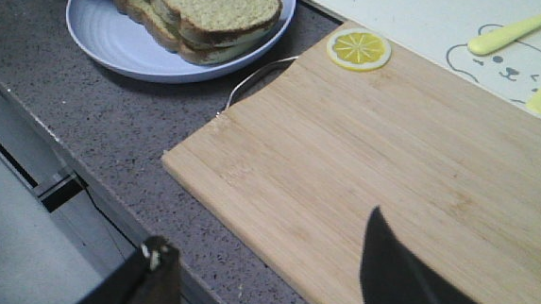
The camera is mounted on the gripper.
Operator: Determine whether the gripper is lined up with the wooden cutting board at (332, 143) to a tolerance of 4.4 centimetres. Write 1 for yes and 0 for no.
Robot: 0
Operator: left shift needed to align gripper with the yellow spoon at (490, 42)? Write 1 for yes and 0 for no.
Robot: 0
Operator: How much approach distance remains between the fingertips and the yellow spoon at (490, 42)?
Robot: About 35.5 centimetres along the axis.
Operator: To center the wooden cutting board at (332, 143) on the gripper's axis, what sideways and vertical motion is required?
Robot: Move 5.4 centimetres to the right and 6.0 centimetres down.
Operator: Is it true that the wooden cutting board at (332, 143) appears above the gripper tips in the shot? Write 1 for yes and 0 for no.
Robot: 1.
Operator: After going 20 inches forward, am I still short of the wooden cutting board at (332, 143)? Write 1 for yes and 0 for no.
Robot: 0
